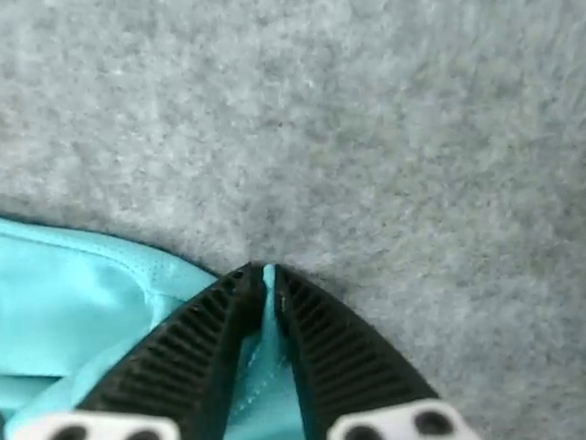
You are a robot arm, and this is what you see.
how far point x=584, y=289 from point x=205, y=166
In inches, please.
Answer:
Around 4 in.
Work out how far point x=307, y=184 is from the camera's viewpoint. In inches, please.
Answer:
Maybe 4 in.
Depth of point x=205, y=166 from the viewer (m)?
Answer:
Around 0.11 m.
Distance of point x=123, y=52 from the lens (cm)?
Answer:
It's roughly 10 cm from the lens.
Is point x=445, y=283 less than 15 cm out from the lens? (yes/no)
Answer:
Yes
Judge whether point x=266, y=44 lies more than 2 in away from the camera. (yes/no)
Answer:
Yes
